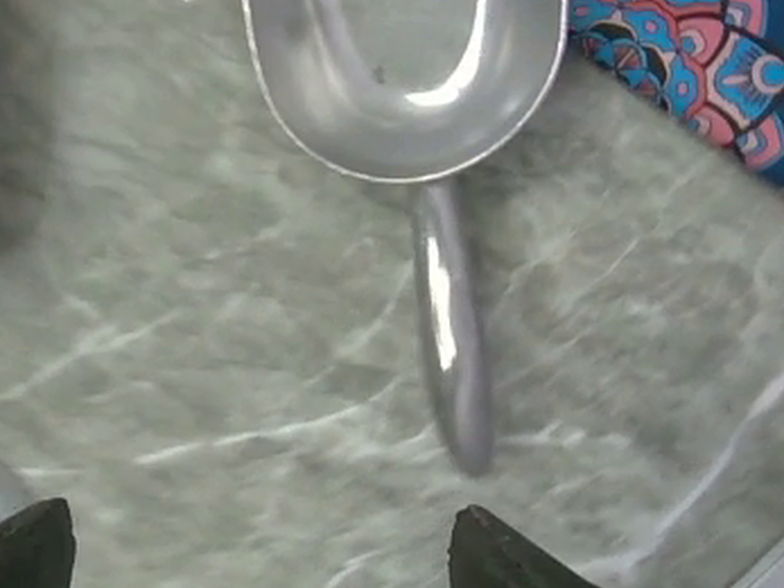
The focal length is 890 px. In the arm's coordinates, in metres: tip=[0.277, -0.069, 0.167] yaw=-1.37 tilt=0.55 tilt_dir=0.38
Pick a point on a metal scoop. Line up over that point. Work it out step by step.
Metal scoop: pixel (401, 35)
Spot straight below the gripper: (327, 319)
Offset right in the picture ≈ 0.021 m
Offset up in the picture ≈ 0.087 m
Picture right, in the arm's axes = (cos(yaw), sin(yaw)) = (cos(-1.37), sin(-1.37)) = (0.199, -0.980)
Picture up, in the arm's axes = (-sin(yaw), cos(yaw)) = (0.980, 0.199)
Move = offset right × picture right + offset up × picture up = 0.021 × (0.199, -0.980) + 0.087 × (0.980, 0.199) = (0.089, -0.003) m
Target = tip + move = (0.277, -0.069) + (0.089, -0.003) = (0.366, -0.072) m
Distance to move = √(0.089² + (-0.003)²) = 0.089 m
Lined up before the move (within 0.02 m)? 0.089 ≥ 0.02, so no
